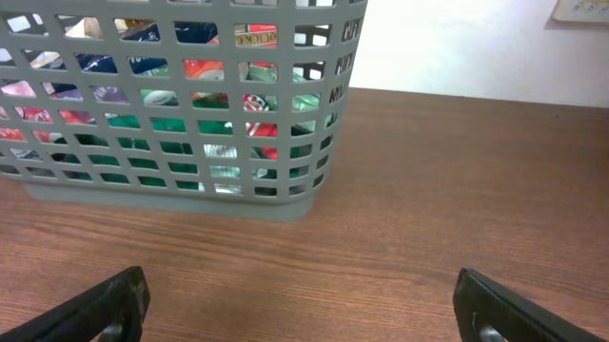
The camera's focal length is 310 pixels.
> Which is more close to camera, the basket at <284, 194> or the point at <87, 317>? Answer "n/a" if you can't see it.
In this photo, of the basket at <284, 194> and the point at <87, 317>, the one closer to the camera is the point at <87, 317>.
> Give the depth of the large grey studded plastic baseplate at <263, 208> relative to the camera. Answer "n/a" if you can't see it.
n/a
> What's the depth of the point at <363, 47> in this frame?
The camera's distance to the point at <363, 47> comes out to 55.4 centimetres.
